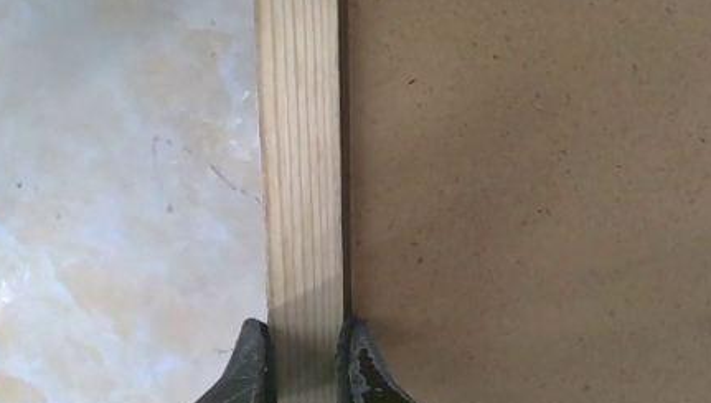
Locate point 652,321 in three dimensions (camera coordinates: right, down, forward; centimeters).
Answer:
(7.0, 2.8, 16.8)

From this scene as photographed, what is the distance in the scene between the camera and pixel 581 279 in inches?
6.54

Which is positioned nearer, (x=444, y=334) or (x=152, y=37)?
(x=444, y=334)

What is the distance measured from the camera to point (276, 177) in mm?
130

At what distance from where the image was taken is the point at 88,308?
229 mm

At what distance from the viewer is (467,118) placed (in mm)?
160

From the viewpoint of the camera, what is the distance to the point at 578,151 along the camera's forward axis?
16.1 centimetres

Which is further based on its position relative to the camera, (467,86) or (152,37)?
(152,37)

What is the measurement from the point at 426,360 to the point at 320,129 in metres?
0.069

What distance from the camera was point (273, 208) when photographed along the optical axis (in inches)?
5.16

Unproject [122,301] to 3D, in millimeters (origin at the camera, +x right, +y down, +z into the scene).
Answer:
(-75, 32, 226)

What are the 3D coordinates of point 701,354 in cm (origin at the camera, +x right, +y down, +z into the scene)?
(8.2, 3.6, 16.9)

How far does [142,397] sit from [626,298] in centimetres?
15.5

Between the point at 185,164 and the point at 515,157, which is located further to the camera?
the point at 185,164

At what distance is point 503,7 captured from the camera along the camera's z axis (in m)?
0.156

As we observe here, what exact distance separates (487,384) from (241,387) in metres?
0.086

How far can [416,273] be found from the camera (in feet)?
0.545

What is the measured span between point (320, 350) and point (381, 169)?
48mm

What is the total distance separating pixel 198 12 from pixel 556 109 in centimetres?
10.4

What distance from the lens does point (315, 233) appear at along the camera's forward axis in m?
0.131

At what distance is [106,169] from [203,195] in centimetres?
3.2
